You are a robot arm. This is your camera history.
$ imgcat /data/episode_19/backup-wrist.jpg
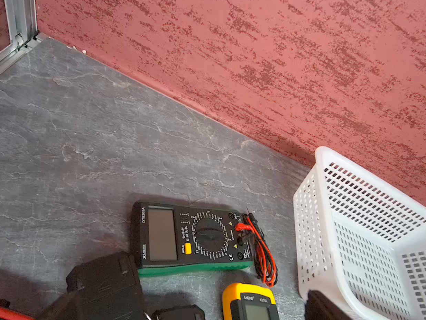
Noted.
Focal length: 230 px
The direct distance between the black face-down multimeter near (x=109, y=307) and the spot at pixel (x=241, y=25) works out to 425 mm.
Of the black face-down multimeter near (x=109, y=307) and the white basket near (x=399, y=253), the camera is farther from the white basket.
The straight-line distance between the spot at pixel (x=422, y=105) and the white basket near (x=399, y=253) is 289 mm.
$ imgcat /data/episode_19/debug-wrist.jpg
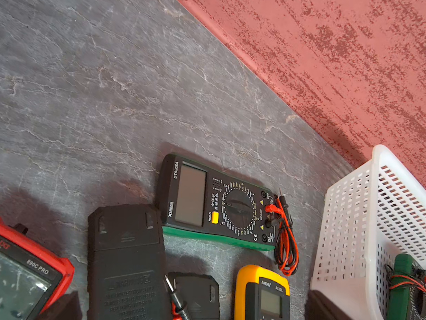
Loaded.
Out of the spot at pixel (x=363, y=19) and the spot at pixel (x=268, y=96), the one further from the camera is the spot at pixel (x=268, y=96).
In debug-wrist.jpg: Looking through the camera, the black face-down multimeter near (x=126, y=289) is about 175 mm away.
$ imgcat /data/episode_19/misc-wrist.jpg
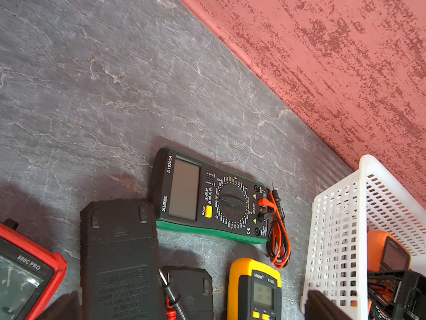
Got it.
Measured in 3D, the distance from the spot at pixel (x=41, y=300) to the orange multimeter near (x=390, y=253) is 465 mm.
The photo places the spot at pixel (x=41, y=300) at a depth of 143 mm.
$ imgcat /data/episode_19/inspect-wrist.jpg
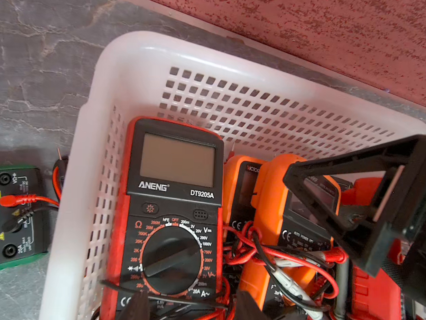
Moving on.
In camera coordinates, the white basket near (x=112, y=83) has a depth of 160 mm.
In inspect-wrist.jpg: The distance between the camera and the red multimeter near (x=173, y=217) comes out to 178 mm.
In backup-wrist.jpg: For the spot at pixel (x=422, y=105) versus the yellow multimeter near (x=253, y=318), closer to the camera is the yellow multimeter near (x=253, y=318).
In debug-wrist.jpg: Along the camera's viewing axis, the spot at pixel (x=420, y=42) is 376 mm out.
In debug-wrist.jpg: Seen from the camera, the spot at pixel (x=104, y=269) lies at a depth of 176 mm.
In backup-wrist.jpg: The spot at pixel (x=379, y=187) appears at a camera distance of 476 mm.
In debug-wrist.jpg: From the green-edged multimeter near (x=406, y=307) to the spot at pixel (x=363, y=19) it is 439 mm.
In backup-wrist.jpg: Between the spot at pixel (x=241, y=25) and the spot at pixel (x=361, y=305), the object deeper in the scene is the spot at pixel (x=241, y=25).
